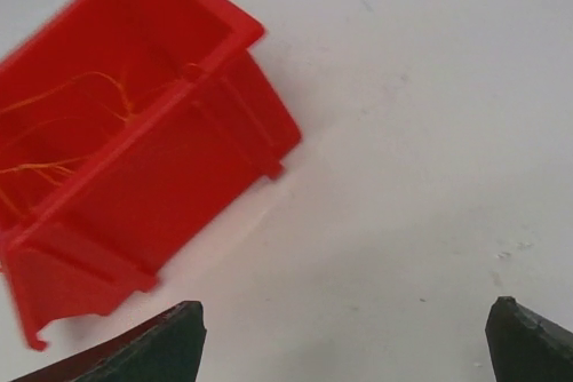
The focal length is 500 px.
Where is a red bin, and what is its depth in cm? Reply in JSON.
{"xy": [81, 192], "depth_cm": 20.8}
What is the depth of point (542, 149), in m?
0.231
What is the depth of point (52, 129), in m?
0.290
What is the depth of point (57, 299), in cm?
24.1
